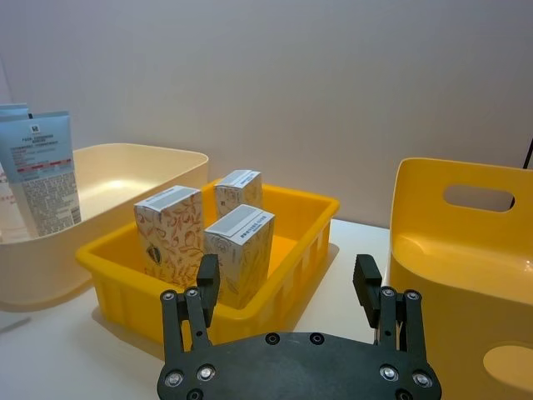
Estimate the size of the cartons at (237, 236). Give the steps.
True size ≈ 7.7 cm
Opposite edges: (231, 291), (242, 204)
Size in pixels = √((242 - 231)² + (291 - 204)²) = 88 px
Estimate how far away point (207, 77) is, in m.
0.525
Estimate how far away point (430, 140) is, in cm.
43.6
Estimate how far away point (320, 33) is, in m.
0.438
